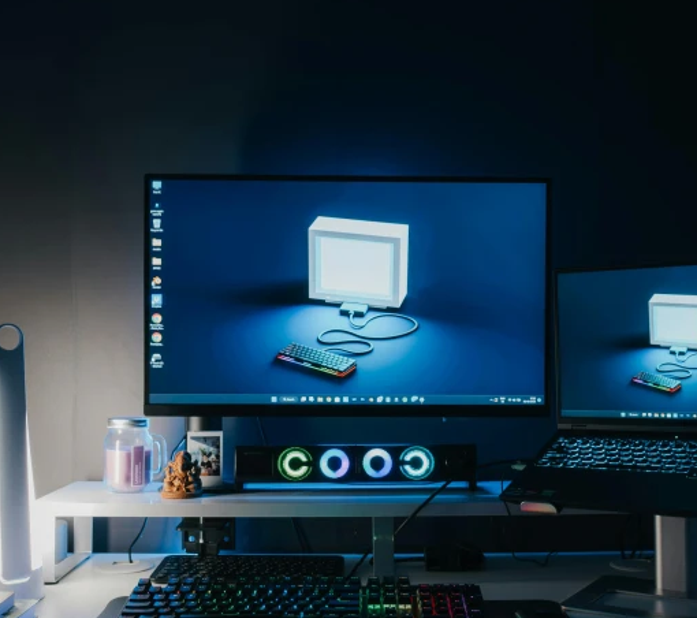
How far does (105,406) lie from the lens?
1696mm

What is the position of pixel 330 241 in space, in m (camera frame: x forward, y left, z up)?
(1.51, 0.03, 0.12)

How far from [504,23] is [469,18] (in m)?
0.07

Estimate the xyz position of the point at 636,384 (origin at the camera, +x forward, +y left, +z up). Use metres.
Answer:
(1.41, -0.49, -0.13)

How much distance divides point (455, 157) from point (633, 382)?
0.58 meters

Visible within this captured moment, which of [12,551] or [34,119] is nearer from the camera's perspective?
[12,551]

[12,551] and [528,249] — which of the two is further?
[528,249]

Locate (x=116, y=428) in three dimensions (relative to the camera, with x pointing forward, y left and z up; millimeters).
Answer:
(1499, 406, -210)

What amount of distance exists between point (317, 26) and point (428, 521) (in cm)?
102

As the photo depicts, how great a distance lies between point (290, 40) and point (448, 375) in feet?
2.49

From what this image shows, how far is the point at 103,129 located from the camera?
172 centimetres

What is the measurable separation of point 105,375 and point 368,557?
0.63m

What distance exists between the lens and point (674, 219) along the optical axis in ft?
5.46

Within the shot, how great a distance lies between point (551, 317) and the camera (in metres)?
1.49

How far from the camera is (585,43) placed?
1.69 meters

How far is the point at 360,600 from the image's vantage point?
1069 millimetres

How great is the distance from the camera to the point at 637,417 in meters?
1.40

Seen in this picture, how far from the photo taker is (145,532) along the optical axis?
1.67m

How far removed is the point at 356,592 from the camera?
3.58 feet

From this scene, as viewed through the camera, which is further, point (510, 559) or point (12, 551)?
point (510, 559)

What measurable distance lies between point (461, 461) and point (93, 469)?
74 centimetres
